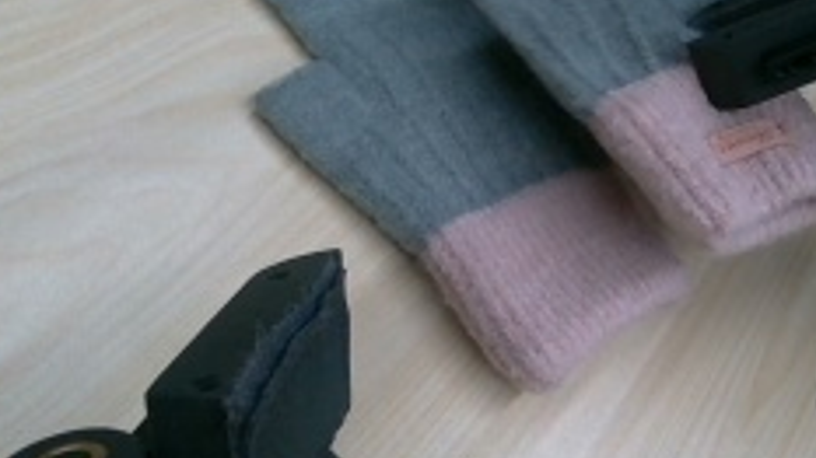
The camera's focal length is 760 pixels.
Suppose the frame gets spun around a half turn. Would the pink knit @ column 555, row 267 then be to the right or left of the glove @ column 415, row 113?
Left.

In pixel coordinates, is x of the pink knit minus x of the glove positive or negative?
Positive.

